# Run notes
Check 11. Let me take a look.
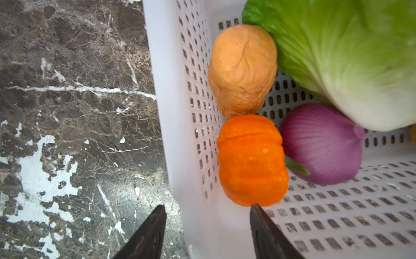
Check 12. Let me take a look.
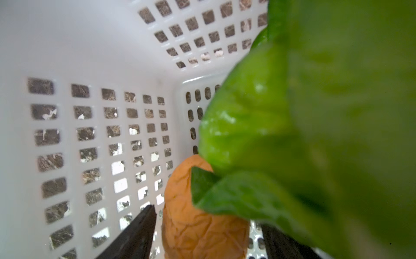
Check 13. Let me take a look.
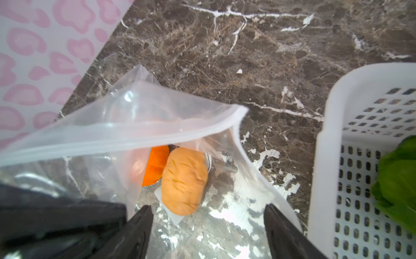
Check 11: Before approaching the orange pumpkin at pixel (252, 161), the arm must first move 3 centimeters to the right and 2 centimeters up.
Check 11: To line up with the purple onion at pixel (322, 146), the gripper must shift right.
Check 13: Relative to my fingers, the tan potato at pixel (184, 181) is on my left.
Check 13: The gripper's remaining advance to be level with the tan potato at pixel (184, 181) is 8 centimeters.
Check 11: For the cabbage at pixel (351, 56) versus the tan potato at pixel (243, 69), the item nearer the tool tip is the tan potato.
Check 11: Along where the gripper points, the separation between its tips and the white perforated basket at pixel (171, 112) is 2 centimeters.
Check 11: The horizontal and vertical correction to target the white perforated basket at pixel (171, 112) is 2 centimeters to the left and 6 centimeters up.
